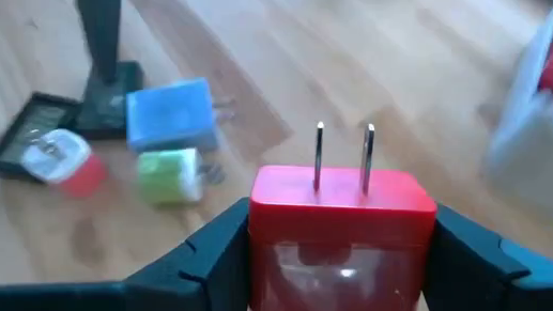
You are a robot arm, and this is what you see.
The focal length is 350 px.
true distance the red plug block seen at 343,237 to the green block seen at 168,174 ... 0.16 meters
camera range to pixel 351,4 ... 0.33 meters
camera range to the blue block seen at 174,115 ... 0.24 meters
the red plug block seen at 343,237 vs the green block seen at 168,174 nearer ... The red plug block
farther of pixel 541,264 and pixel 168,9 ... Pixel 168,9
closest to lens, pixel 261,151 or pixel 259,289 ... Pixel 259,289
